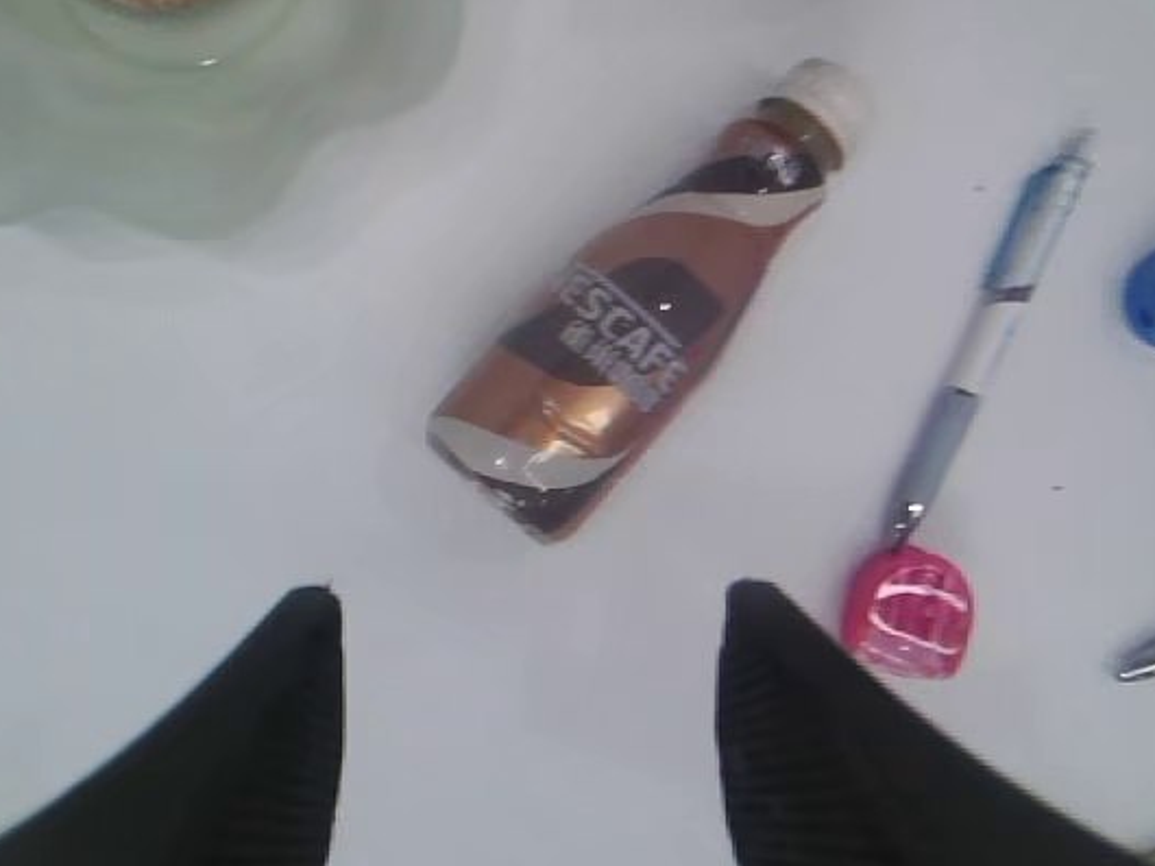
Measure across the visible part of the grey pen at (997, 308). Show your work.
Physical span ~ 14.9 cm
Edges: (889, 541), (1079, 134)
Span in pixels = sqrt((1079 - 889)**2 + (541 - 134)**2) = 449 px
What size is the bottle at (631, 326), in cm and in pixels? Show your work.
Physical span ~ 17.4 cm
Edges: (487, 490), (852, 76)
Span in pixels = sqrt((852 - 487)**2 + (490 - 76)**2) = 552 px
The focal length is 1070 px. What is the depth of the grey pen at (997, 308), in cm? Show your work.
Depth = focal length * physical span / span in pixels = 1070 * 14.9 / 449 = 35.5 cm
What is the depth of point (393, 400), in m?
0.360
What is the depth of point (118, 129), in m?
0.360
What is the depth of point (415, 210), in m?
0.360
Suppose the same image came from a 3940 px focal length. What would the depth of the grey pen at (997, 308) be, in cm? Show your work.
Depth = focal length * physical span / span in pixels = 3940 * 14.9 / 449 = 130.7 cm
